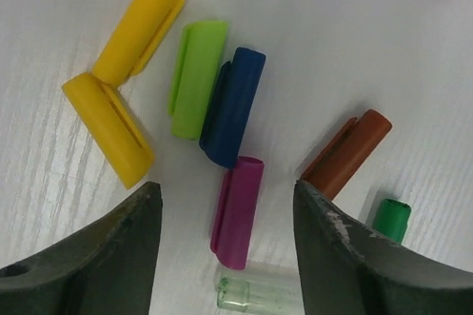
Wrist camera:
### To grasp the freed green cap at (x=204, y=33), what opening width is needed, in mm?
Maybe 15 mm.

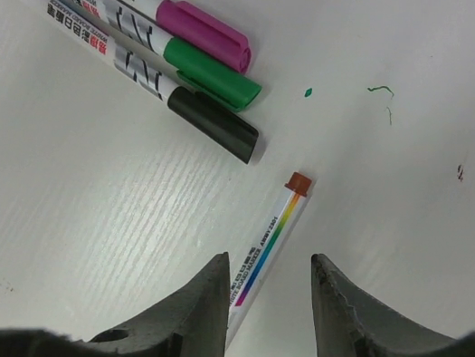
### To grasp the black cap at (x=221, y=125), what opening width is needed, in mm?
Maybe 13 mm.

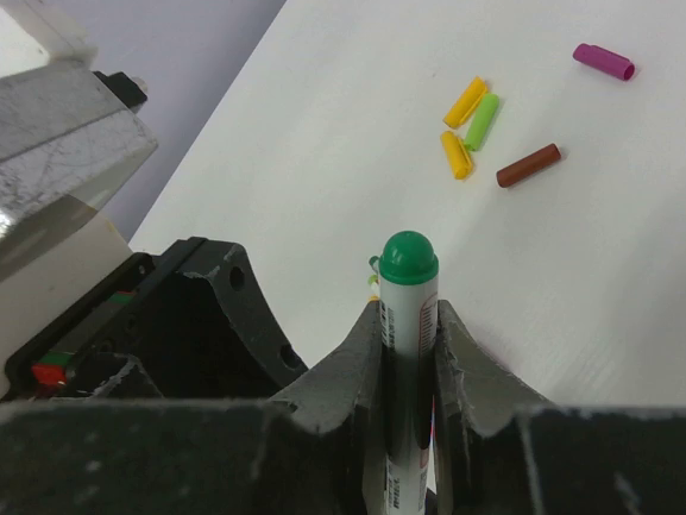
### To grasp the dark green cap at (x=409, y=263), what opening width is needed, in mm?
Maybe 12 mm.

